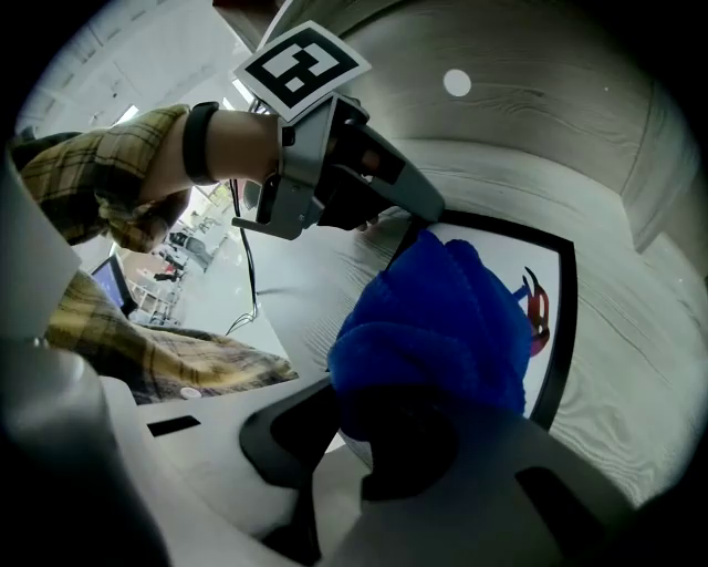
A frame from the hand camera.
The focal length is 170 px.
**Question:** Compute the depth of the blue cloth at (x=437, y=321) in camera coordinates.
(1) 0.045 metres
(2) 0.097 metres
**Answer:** 2

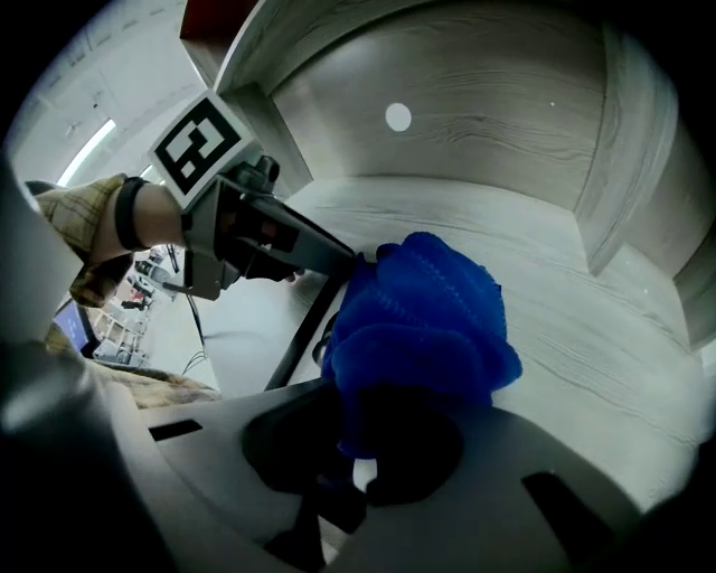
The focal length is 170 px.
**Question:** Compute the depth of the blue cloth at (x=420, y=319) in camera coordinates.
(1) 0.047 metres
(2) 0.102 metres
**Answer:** 2

